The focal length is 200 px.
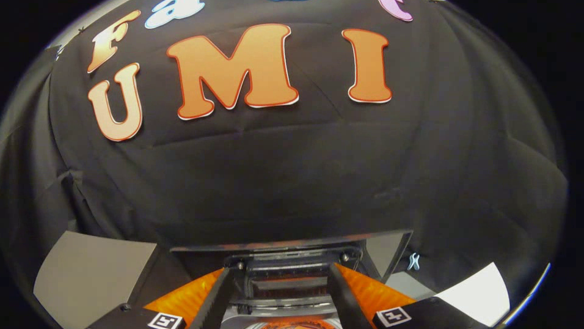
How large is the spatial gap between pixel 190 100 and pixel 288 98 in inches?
11.96

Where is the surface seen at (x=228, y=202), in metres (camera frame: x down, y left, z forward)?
(0.155, 0.234, 0.684)

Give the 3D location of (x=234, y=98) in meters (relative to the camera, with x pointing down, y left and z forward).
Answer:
(-0.233, 0.167, 0.548)

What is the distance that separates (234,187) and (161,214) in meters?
0.38

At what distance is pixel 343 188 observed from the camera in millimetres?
723

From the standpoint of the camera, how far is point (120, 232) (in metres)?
0.68

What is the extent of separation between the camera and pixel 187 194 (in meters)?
0.65

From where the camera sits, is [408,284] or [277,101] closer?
[277,101]

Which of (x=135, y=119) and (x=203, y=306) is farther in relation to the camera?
(x=135, y=119)

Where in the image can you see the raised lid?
(288, 263)

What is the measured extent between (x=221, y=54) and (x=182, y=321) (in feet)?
2.16

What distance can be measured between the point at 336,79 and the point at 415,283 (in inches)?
60.60

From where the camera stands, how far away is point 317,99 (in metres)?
0.59

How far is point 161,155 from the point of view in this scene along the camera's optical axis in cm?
58.5

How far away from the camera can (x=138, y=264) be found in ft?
0.64

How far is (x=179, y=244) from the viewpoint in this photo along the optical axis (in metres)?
0.75

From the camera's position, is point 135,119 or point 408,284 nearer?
point 135,119

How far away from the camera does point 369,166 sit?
0.70m
